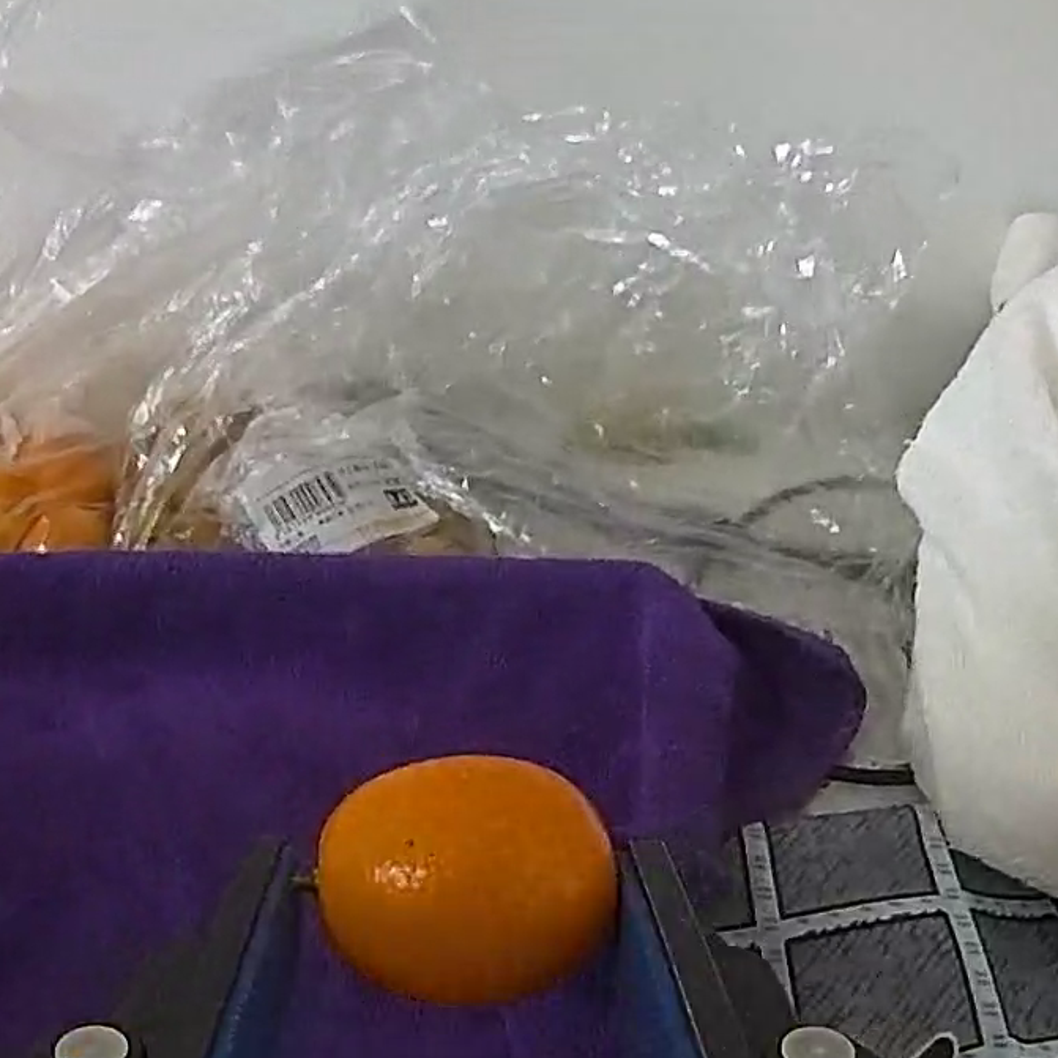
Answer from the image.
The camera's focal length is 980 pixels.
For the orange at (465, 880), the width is 3 centimetres.
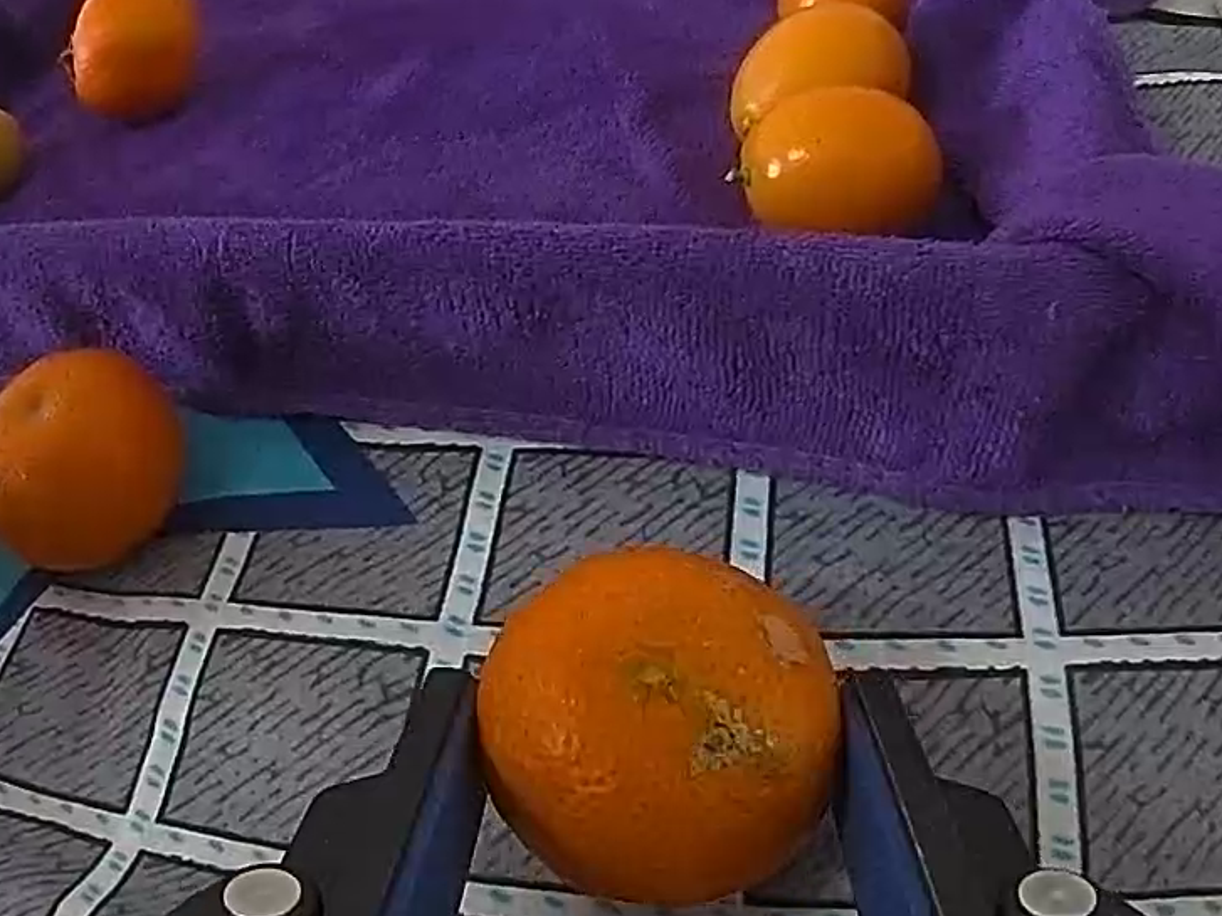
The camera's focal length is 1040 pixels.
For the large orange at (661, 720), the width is 4 centimetres.
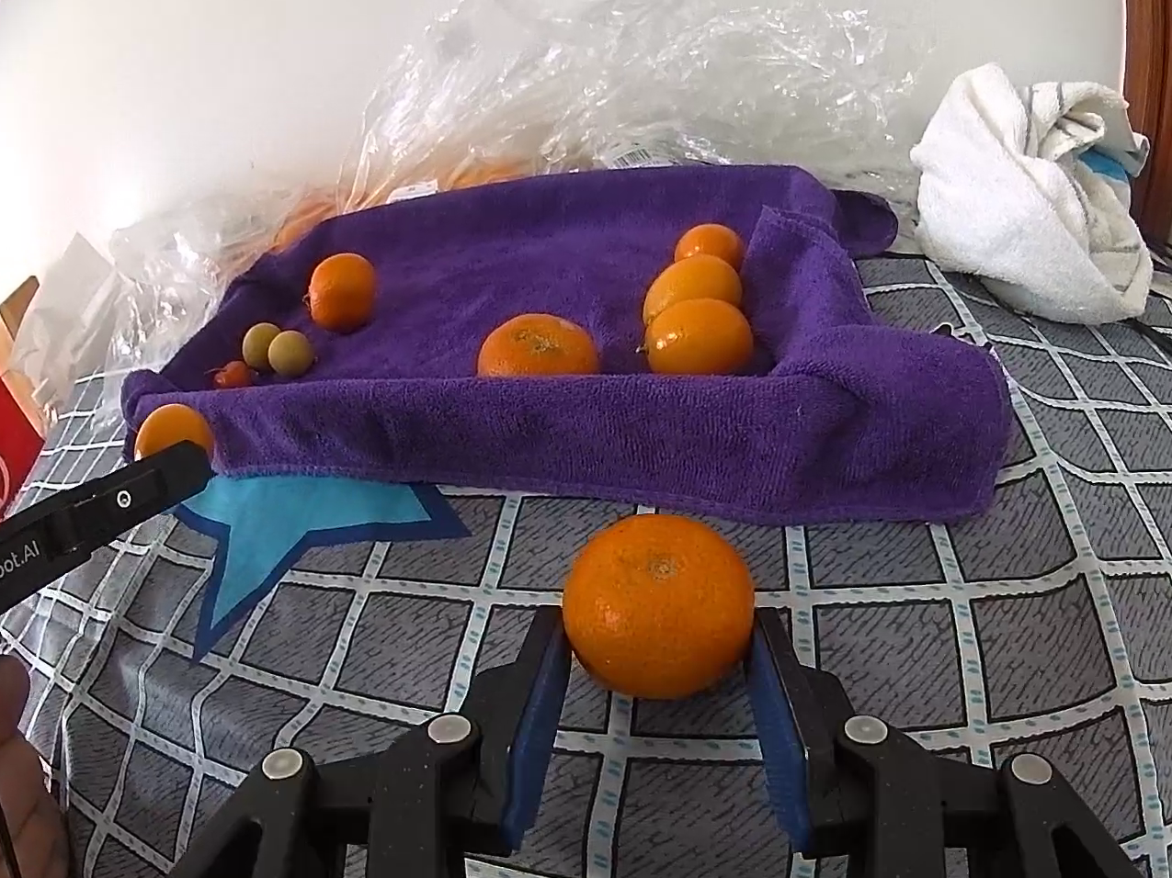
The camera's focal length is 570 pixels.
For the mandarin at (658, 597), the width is 4 centimetres.
